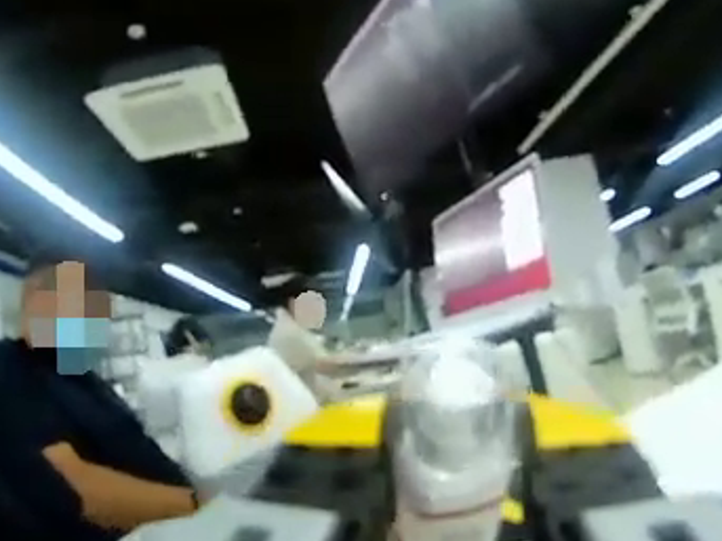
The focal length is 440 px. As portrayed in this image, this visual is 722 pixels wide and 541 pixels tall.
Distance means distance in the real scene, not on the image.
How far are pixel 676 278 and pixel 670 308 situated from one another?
0.245 metres

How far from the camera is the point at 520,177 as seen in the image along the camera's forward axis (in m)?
0.698

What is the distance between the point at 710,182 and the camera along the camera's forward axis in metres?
3.973

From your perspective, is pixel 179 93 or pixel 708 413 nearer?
pixel 708 413

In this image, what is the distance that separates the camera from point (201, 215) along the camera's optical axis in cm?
467.2

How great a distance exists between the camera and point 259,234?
5.326 metres

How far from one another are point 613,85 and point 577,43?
2.851 feet

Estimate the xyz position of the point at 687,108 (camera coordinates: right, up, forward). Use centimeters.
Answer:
(350.1, 171.8, 359.7)

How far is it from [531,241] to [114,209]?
464.6 cm

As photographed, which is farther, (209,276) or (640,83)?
(209,276)

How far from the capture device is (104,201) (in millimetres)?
4003

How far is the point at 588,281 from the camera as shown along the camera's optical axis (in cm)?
394.1

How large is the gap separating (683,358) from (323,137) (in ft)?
11.180

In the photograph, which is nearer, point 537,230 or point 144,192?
point 537,230

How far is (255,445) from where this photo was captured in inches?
7.45

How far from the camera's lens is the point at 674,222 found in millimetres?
4206

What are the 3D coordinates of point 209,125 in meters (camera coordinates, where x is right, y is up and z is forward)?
(-1.111, 0.972, 2.888)
